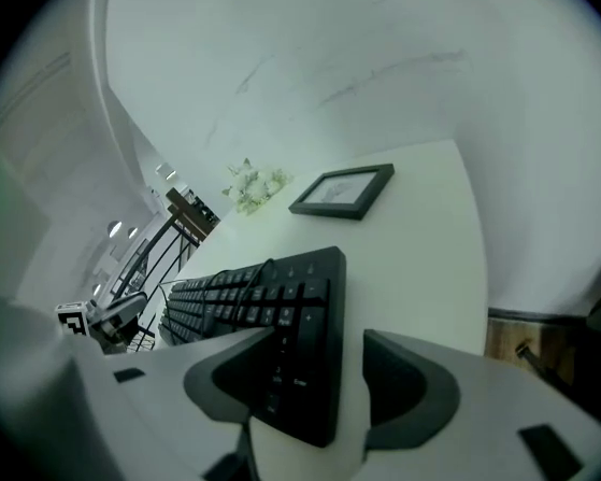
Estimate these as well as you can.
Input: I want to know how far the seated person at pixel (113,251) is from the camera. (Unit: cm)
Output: No seated person in view, so I can't say.
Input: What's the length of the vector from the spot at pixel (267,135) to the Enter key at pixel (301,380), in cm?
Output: Roughly 51 cm in a straight line.
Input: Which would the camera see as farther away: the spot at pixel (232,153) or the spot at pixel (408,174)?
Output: The spot at pixel (232,153) is deeper.
